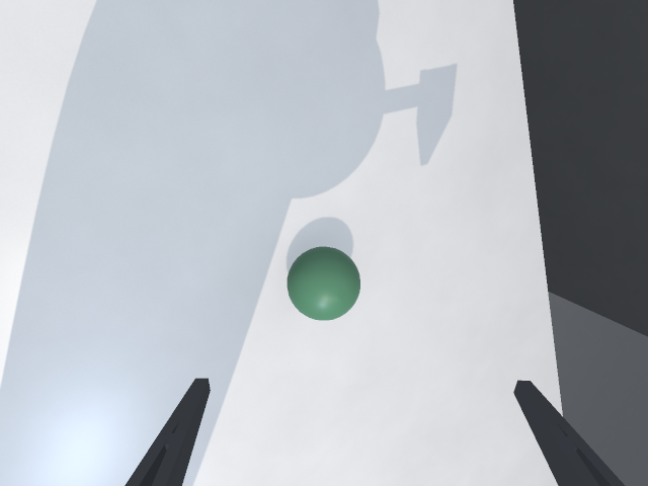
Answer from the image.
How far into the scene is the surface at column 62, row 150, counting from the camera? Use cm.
16.1
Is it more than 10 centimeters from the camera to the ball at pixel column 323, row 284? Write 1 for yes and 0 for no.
1
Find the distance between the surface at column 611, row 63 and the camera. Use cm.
50.5
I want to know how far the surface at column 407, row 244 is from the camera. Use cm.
24.8
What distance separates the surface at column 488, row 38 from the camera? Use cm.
22.5
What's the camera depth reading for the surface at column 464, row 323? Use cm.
29.2
